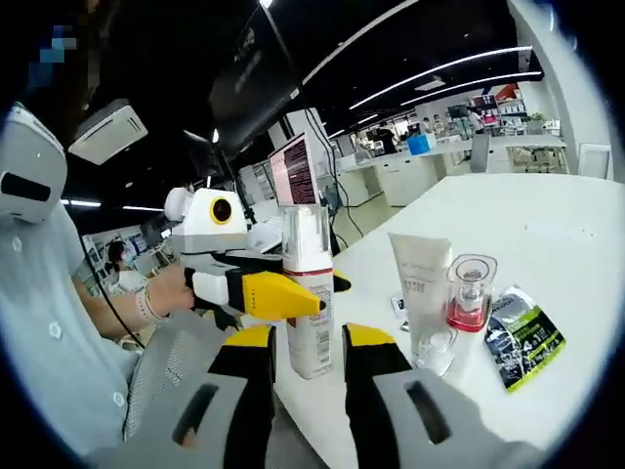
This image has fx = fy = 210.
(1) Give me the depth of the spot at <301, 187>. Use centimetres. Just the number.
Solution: 62.8
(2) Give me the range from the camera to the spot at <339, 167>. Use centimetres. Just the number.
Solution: 364.0
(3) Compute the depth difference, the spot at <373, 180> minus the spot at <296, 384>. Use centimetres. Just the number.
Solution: 338.7
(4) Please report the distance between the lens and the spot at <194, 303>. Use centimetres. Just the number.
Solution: 19.4
